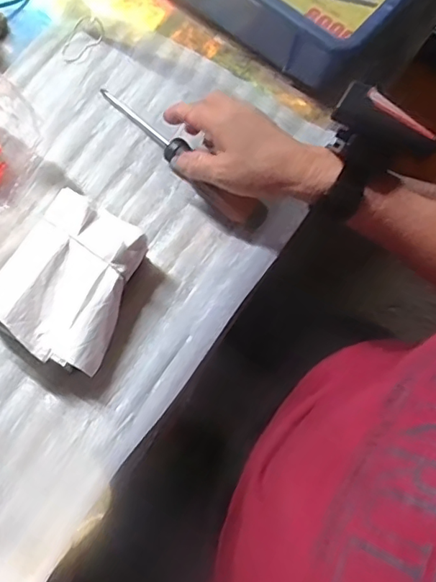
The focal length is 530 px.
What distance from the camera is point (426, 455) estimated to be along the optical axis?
0.262 m

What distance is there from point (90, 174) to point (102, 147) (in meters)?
0.032

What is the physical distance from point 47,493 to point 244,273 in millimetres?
228

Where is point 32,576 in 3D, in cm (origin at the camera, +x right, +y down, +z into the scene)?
(-12.8, 19.6, 35.3)

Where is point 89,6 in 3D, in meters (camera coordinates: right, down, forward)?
(-0.131, -0.286, 0.513)

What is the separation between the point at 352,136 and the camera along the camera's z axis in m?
0.378

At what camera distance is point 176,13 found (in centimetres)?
55.1

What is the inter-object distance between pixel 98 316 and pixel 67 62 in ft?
0.936

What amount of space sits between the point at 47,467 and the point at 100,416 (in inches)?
2.14

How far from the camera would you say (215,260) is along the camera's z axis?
451mm

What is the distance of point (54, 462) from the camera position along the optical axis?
1.263 ft

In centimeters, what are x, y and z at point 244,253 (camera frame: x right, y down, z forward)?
(1.9, -3.2, 45.2)

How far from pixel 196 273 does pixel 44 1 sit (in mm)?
352

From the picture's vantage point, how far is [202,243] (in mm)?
462

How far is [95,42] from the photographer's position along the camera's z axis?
520 mm

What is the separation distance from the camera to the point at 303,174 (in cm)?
40.1

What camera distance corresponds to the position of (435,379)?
0.957 feet

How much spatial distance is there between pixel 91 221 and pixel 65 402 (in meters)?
0.142
